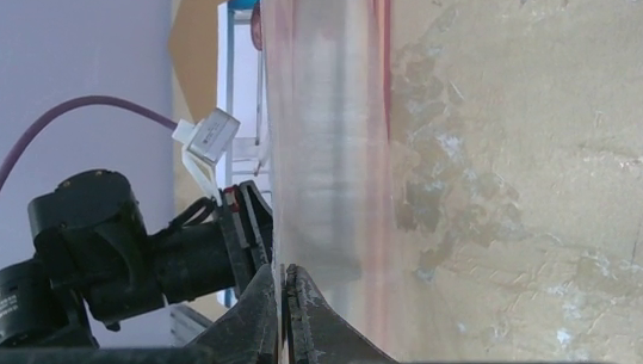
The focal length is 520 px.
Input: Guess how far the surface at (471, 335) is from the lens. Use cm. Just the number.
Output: 37.0
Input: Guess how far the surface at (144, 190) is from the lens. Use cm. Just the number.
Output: 82.4
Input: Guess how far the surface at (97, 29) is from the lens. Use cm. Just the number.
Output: 77.5
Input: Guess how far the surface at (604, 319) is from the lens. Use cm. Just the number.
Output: 29.6
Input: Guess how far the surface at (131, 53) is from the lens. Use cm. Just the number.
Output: 80.7
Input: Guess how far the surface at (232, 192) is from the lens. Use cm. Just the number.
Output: 39.9
